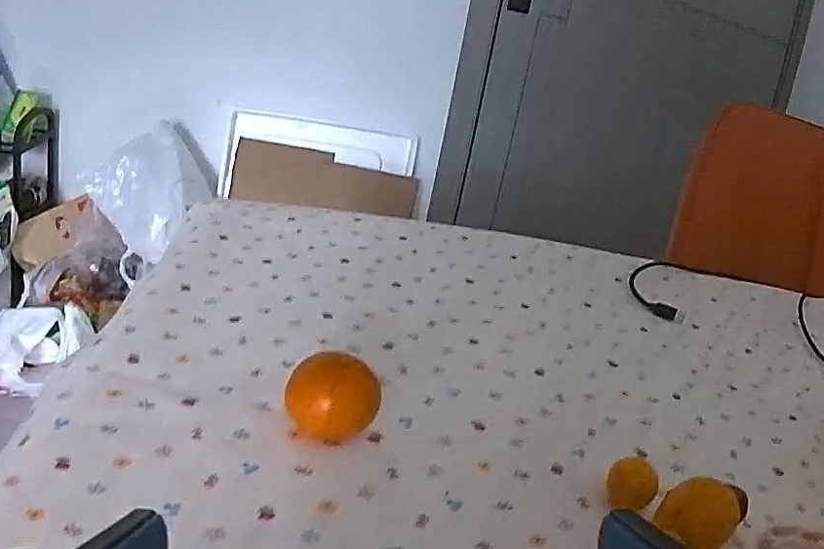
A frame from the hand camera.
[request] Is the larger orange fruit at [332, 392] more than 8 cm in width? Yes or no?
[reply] No
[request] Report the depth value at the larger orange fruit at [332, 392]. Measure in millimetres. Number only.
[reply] 316
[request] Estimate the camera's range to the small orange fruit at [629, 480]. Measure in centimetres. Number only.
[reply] 31.4
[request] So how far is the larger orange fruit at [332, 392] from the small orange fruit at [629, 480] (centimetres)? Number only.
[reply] 14.0
